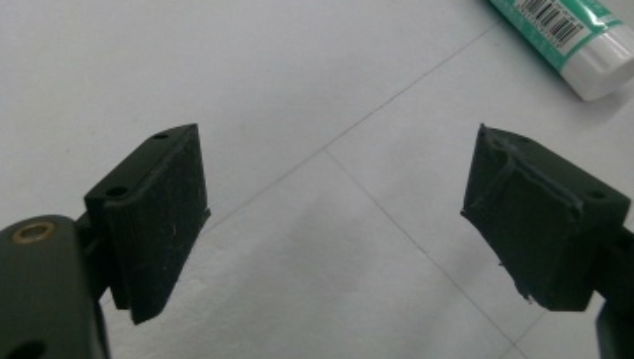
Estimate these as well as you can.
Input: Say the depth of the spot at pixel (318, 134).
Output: ~154 millimeters
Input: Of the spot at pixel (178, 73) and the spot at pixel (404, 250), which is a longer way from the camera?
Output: the spot at pixel (178, 73)
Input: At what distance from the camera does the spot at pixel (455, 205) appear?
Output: ~138 millimeters
